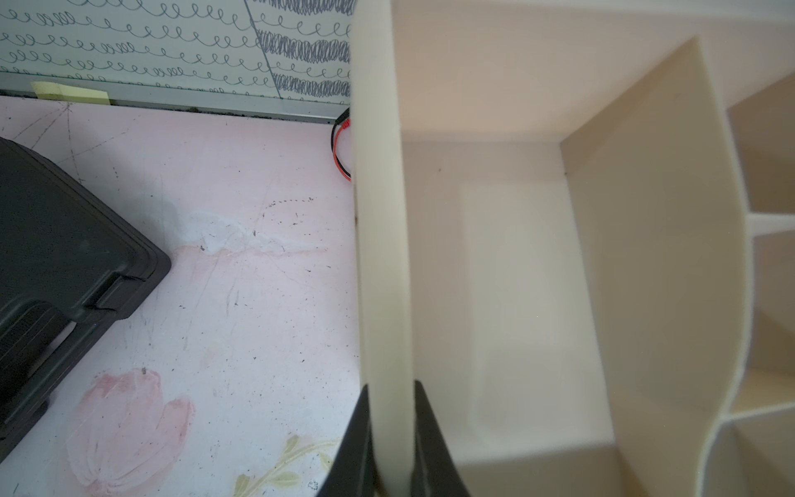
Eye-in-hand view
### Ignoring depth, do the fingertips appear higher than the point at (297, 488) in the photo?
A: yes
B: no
A

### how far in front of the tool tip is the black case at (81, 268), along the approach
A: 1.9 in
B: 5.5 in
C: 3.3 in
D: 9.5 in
B

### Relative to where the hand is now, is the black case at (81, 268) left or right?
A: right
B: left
B

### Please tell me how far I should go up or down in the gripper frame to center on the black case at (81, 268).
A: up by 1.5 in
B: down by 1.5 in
B

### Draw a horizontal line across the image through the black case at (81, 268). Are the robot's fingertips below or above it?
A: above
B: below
B

